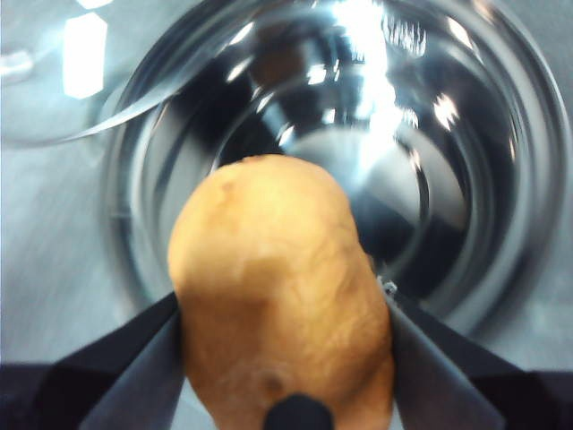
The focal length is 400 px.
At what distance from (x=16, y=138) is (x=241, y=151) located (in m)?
0.30

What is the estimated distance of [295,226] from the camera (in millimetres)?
94

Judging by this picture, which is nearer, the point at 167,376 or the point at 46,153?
the point at 167,376

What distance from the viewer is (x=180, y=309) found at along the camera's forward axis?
0.11m

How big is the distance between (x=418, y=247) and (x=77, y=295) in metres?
0.31

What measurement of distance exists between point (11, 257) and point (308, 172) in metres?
0.42

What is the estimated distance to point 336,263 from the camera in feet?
0.31

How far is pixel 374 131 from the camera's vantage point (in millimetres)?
295

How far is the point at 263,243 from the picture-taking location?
9.2 centimetres

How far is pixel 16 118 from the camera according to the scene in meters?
0.45

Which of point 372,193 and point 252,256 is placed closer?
point 252,256

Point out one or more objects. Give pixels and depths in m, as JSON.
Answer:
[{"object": "pot", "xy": [474, 179], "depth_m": 0.255}, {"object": "potato", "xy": [282, 296], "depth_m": 0.089}]

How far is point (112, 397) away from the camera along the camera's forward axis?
0.246 feet

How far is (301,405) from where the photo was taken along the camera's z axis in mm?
78

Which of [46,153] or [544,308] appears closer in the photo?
[544,308]

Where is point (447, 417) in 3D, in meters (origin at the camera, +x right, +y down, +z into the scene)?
(0.033, 0.044, 0.087)

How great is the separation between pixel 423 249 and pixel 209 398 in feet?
0.68

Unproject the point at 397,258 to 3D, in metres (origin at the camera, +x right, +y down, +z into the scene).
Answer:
(0.071, 0.031, 0.278)
